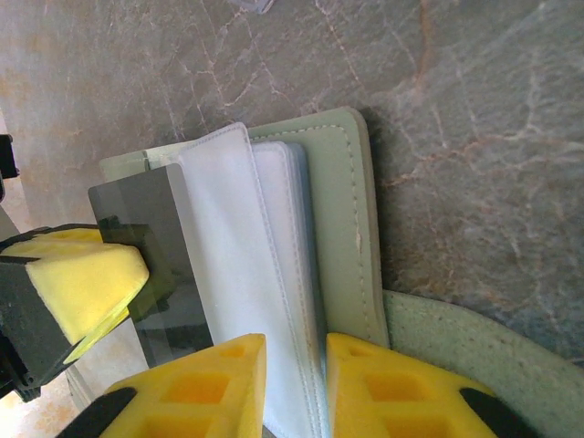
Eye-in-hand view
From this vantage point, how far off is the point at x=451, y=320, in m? About 0.071 metres from the camera.
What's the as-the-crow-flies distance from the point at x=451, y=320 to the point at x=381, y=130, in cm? The distance is about 4.1 centimetres.
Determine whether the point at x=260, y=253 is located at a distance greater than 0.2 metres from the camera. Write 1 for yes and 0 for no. 0
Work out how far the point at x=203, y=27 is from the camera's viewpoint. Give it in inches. Around 4.4 inches.
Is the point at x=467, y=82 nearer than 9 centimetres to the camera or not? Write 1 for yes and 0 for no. 1
